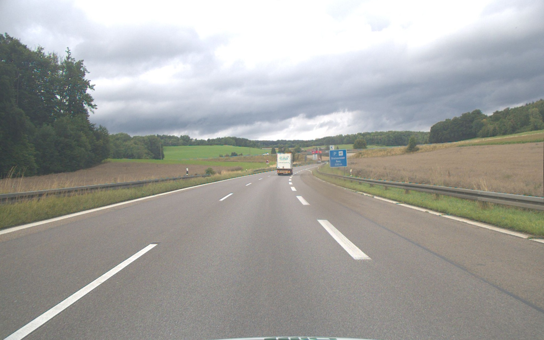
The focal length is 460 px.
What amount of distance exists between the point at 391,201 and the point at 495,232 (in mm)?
9837

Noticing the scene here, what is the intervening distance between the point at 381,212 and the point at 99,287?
1156cm

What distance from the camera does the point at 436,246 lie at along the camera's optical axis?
30.2ft

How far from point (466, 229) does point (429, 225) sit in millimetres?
1041

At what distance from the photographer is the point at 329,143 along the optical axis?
66.0m

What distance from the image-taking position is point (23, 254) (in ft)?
26.1

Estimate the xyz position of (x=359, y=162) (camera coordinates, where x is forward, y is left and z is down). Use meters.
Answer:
(65.86, -11.93, -0.69)

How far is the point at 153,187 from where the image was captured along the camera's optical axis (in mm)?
25879

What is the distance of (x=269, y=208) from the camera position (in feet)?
56.7

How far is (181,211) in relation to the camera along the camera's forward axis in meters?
15.8

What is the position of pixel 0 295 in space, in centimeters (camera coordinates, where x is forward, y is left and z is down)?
(540, 326, 145)

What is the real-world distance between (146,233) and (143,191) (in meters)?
13.7

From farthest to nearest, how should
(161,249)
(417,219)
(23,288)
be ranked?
(417,219)
(161,249)
(23,288)

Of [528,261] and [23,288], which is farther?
[528,261]

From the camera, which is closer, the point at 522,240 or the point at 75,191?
the point at 522,240

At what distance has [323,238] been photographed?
10023mm

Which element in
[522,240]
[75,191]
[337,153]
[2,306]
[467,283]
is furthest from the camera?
[337,153]

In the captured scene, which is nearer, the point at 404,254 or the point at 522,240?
the point at 404,254

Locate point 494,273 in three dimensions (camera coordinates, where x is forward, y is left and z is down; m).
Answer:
(6.87, -3.27, 1.52)

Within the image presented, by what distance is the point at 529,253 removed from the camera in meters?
8.41

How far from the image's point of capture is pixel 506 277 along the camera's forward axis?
6554 mm

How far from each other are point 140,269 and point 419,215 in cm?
1026

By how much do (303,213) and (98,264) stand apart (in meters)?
9.03
